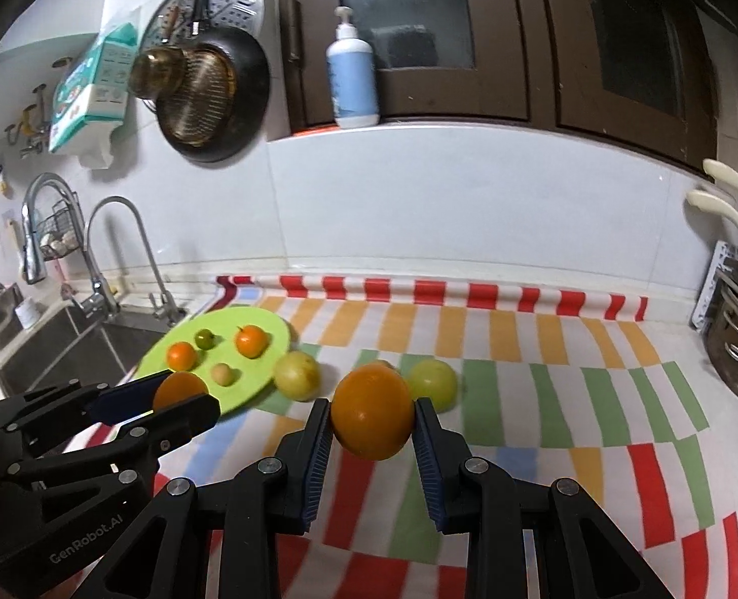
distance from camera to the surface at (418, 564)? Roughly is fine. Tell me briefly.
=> Roughly 155 mm from the viewpoint.
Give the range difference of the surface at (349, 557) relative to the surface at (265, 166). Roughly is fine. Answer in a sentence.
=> That's about -257 mm.
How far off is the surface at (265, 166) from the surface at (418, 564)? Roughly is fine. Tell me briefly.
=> About 503 mm.
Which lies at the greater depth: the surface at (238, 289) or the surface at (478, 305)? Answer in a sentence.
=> The surface at (238, 289) is further.
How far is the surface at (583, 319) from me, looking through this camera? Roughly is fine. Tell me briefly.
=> Roughly 379 mm from the viewpoint.
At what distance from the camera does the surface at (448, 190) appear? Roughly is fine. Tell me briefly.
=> 382 mm.
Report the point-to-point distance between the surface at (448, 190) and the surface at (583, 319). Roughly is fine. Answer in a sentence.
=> They're about 270 mm apart.
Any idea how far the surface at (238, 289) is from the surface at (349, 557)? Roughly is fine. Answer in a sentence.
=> The distance is about 472 mm.
